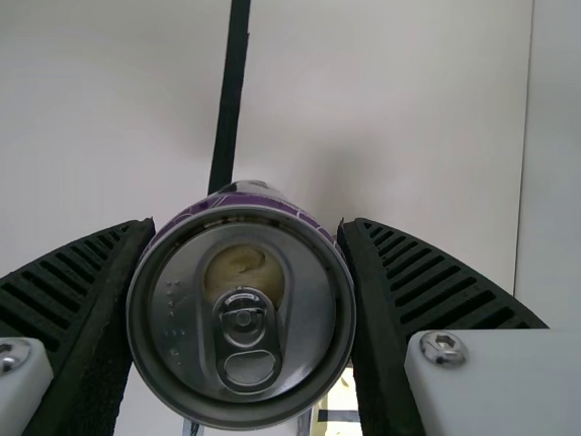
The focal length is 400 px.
Q: Does a 8 centimeters opening suffice to grasp the can at (241,305) across its width?
A: Yes.
